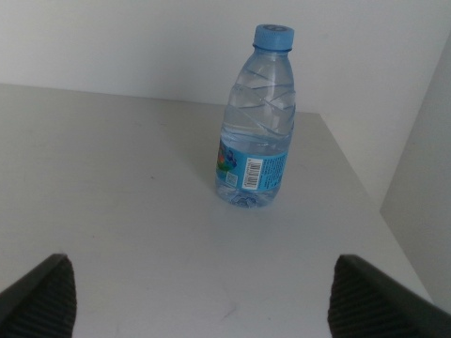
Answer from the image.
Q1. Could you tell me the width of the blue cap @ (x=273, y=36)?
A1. For the blue cap @ (x=273, y=36), the width is 2 cm.

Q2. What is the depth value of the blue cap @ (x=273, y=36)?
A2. Seen from the camera, the blue cap @ (x=273, y=36) lies at a depth of 34 cm.

